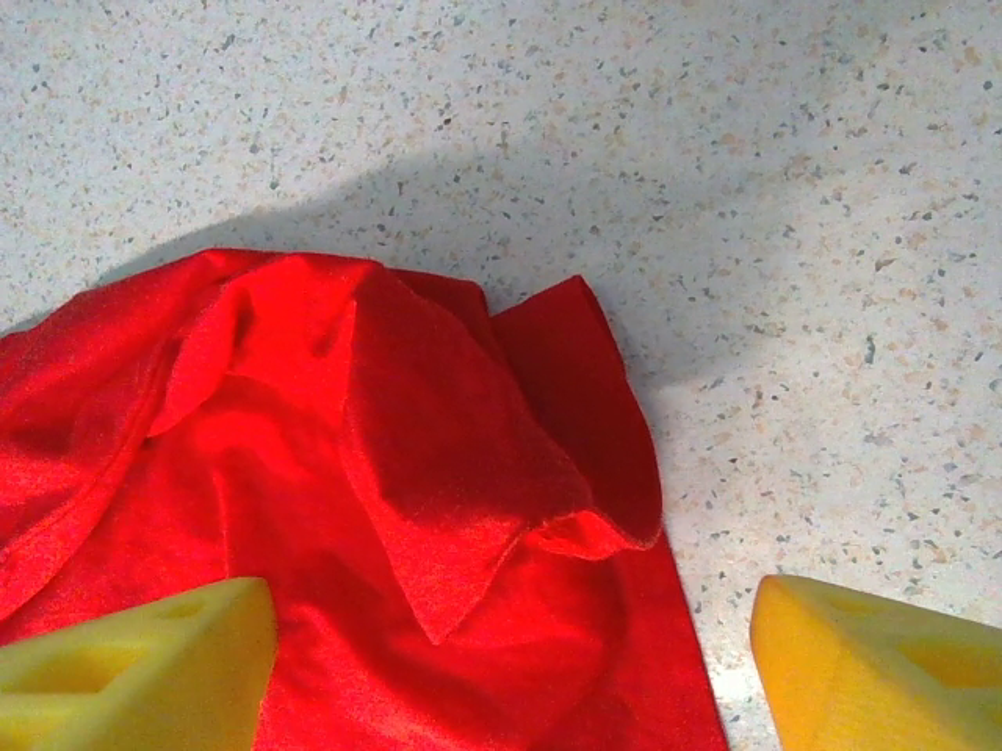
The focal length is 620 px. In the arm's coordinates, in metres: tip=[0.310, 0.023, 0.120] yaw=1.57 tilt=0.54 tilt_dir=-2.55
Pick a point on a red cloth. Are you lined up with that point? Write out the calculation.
Red cloth: at (324, 426)
Going straight down, the gripper lands at: (611, 493)
Error right in the picture ≈ -0.105 m
Error up in the picture ≈ 0.017 m
Picture right, in the arm's axes = (cos(yaw), sin(yaw)) = (cos(1.57), sin(1.57)) = (0.001, 1.000)
Picture up, in the arm's axes = (-sin(yaw), cos(yaw)) = (-1.000, 0.001)
Move = error right · picture right + error up · picture up = -0.105 · (0.001, 1.000) + 0.017 · (-1.000, 0.001) = (-0.017, -0.105) m
New position = tip + move = (0.310, 0.023) + (-0.017, -0.105) = (0.293, -0.082) m
Distance to move = √((-0.017)² + (-0.105)²) = 0.106 m
Lined up (within 0.02 m)? 0.106 ≥ 0.02, so no
